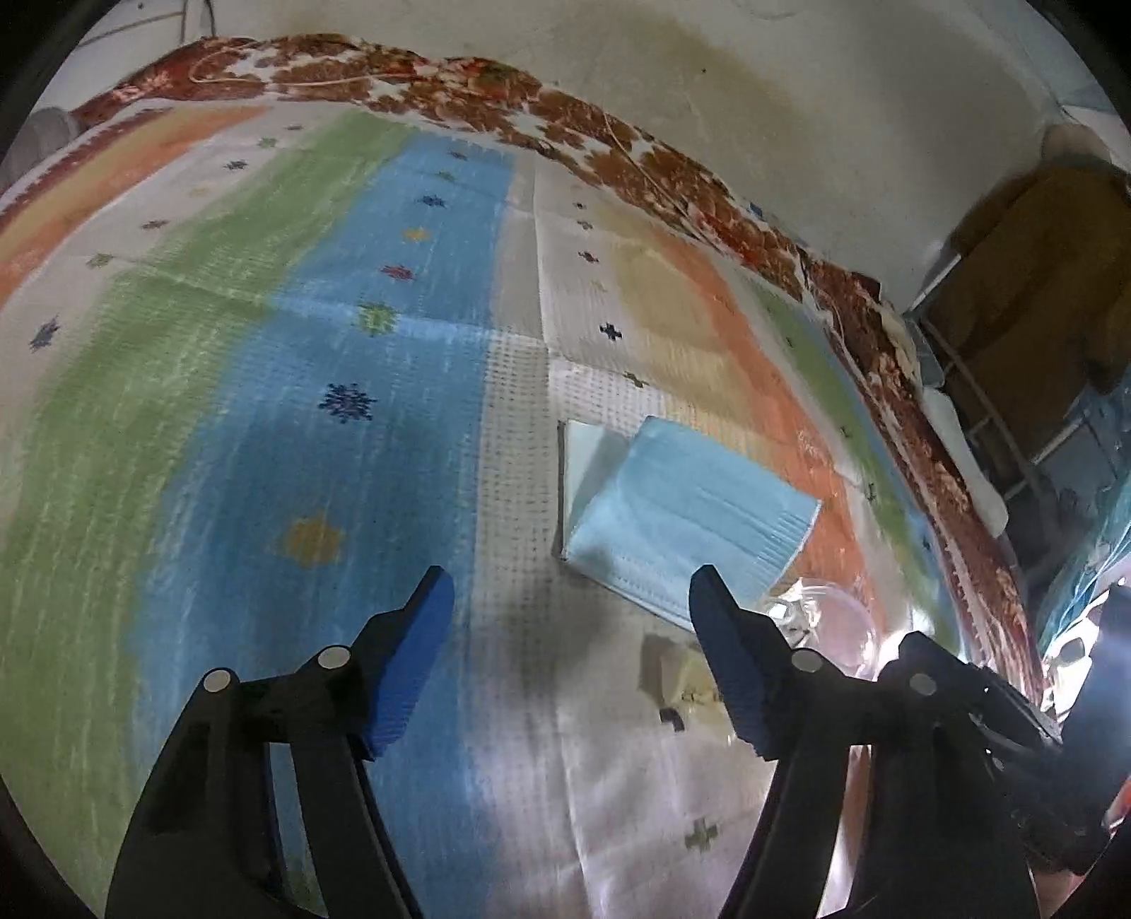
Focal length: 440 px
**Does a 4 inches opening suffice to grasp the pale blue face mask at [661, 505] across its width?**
yes

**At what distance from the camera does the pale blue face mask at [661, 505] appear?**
Around 16.2 centimeters.

